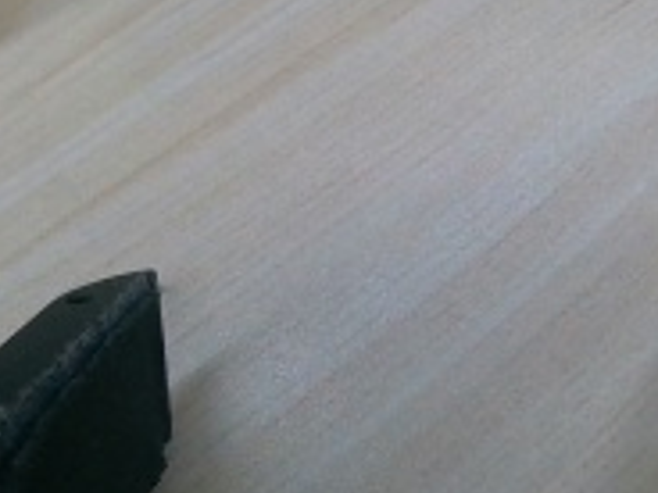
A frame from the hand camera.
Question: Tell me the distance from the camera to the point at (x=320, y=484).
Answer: 10.1 cm

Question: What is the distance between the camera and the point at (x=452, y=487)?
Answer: 9.9 cm

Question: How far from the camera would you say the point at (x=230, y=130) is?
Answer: 13.0 cm

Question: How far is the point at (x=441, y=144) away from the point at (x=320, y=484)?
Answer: 5.7 cm

